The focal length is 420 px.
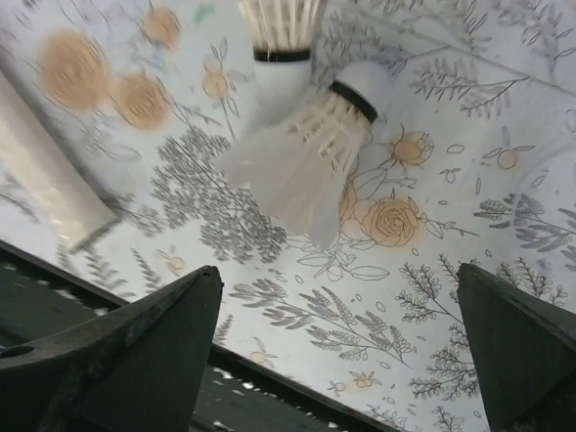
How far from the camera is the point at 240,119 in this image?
22.4cm

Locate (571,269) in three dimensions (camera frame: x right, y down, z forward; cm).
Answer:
(14.5, 2.7, 19.9)

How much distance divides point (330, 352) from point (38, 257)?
0.186 m

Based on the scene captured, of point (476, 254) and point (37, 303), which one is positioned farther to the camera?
point (37, 303)

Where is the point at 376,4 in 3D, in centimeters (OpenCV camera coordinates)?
(4.1, -9.9, 19.5)

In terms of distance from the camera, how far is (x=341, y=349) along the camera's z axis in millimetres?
241

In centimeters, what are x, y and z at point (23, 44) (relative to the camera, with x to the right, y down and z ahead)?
(-13.9, -9.1, 24.4)

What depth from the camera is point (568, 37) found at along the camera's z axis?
0.582 ft

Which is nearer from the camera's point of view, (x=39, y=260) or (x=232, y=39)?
(x=232, y=39)

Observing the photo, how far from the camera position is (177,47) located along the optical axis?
0.733 ft

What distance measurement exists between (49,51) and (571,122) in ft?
0.881

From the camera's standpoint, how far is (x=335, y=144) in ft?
0.595

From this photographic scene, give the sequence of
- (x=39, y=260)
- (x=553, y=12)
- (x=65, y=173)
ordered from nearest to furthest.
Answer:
1. (x=553, y=12)
2. (x=65, y=173)
3. (x=39, y=260)

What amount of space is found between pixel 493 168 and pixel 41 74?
243 mm

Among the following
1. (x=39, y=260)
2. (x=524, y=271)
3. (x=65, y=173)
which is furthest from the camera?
(x=39, y=260)

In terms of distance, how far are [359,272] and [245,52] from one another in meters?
0.127

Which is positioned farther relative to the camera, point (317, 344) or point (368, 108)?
point (317, 344)

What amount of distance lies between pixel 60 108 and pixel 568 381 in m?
0.264

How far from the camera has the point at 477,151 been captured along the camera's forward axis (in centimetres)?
19.8

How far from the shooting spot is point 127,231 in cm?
25.5

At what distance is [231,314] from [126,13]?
0.555ft

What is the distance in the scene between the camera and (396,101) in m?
0.203

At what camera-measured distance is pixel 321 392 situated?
25.1 centimetres
